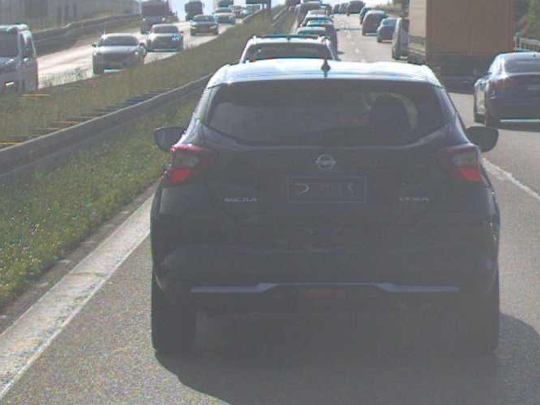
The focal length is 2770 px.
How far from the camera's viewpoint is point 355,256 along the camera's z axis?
42.2 feet

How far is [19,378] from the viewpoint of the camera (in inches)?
508

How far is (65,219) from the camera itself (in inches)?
779

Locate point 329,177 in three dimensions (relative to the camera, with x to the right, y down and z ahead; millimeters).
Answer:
(282, -118, 12994)

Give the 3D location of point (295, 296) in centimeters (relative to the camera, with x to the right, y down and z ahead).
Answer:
(12, 44, 1318)

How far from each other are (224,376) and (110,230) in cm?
961

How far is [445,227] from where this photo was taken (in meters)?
13.2

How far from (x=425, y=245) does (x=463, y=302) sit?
1.07ft

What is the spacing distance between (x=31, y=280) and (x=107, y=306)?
812mm

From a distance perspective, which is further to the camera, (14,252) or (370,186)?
(14,252)

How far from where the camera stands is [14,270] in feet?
54.9

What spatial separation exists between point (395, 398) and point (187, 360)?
1.83 metres

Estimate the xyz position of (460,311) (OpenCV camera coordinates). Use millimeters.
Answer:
(939, 534, 13618)

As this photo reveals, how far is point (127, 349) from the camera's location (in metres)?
14.1

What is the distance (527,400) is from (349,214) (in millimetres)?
1385

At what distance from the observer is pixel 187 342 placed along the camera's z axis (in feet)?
44.3

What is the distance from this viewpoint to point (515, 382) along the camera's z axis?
12.8 m

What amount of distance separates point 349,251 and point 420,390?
939mm

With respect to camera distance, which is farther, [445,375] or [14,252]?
[14,252]

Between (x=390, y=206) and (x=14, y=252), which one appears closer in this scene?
(x=390, y=206)

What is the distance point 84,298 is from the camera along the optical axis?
17.0 m
